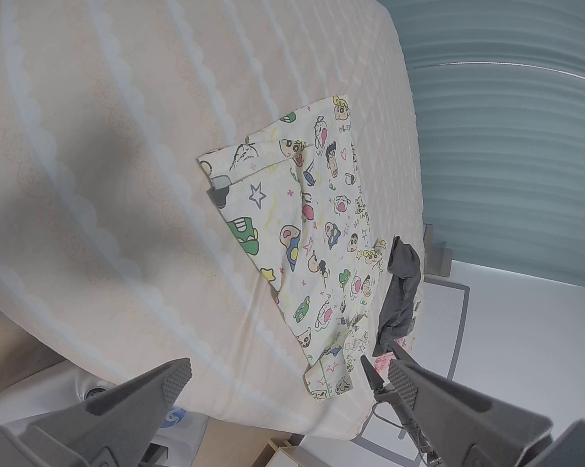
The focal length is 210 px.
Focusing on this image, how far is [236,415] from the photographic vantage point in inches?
9.46

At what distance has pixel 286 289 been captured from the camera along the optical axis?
260 mm

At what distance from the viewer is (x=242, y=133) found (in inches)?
8.58

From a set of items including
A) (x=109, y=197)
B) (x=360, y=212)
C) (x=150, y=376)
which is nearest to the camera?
(x=150, y=376)

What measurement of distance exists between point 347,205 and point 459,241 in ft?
6.178

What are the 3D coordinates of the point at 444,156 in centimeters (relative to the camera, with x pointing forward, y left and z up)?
(126.1, -105.6, 56.5)

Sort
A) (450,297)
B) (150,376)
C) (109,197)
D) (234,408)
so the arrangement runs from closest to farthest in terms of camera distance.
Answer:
(150,376) → (109,197) → (234,408) → (450,297)

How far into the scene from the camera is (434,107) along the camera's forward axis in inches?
42.57

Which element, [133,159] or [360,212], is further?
[360,212]

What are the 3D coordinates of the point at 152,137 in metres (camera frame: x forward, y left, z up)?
(0.148, 0.114, 0.083)

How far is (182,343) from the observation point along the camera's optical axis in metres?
0.177

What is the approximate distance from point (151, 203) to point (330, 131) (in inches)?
11.39

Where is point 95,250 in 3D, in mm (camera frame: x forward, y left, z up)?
(120, 147, -8)

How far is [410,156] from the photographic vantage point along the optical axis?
90.9 cm

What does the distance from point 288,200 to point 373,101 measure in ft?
1.523

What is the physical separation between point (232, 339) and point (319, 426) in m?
0.544

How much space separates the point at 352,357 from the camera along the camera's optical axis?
54.1 centimetres

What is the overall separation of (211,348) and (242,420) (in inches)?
7.10

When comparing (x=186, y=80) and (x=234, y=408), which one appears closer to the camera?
(x=186, y=80)

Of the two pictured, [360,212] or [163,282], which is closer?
[163,282]

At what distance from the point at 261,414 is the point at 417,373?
351 millimetres

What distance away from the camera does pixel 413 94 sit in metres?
1.102

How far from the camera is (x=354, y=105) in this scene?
1.371ft
